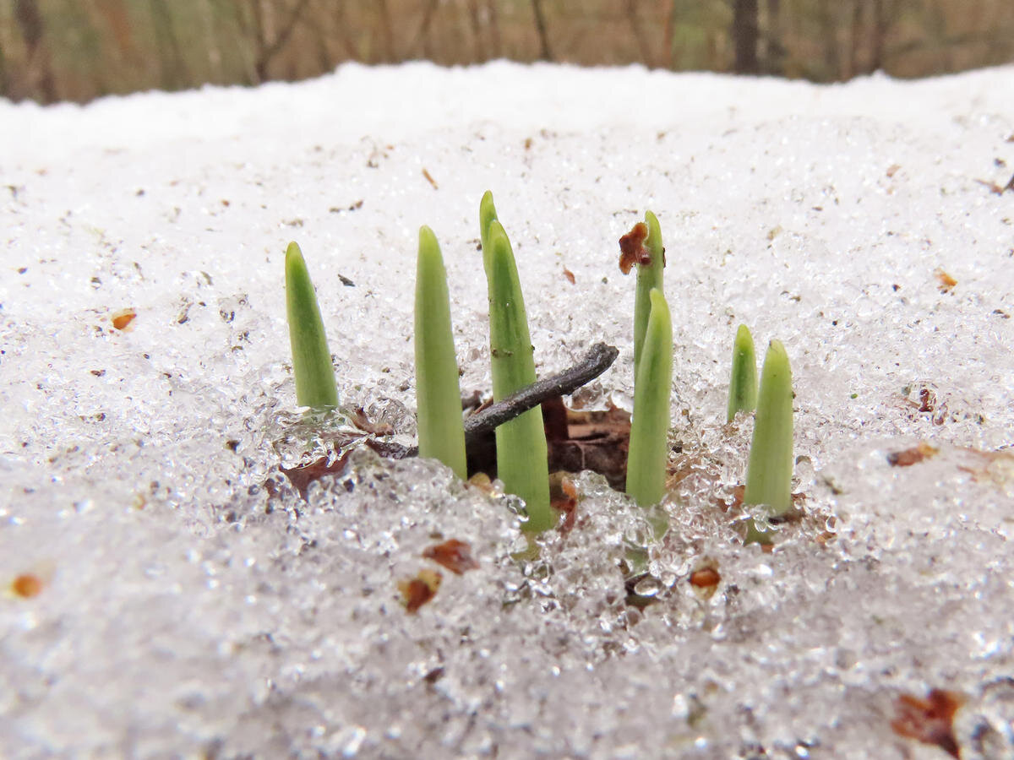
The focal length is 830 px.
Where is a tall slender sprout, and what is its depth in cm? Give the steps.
Location: (515, 374)
Edge pixels: (487, 192), (536, 529)
Size in pixels = √((536 − 487)² + (529 − 192)²) = 341 px
Real size ≈ 6.0 cm
Distance from the camera = focal length × real size / size in pixels = 830 × 6.0 / 341 = 14.6 cm
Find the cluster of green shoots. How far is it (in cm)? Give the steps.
Location: (520, 375)
Edge pixels: (289, 314), (787, 431)
Size in pixels = √((787 − 289)² + (431 − 314)²) = 512 px
Real size ≈ 8.9 cm
Distance from the camera = focal length × real size / size in pixels = 830 × 8.9 / 512 = 14.4 cm
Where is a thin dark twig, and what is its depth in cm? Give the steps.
Location: (526, 399)
Edge pixels: (384, 455), (618, 354)
Size in pixels = √((618 − 384)² + (455 − 354)²) = 255 px
Real size ≈ 4.7 cm
Distance from the camera = focal length × real size / size in pixels = 830 × 4.7 / 255 = 15.3 cm
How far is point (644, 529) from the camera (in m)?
0.15
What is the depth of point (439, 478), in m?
0.15
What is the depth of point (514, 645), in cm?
13.7
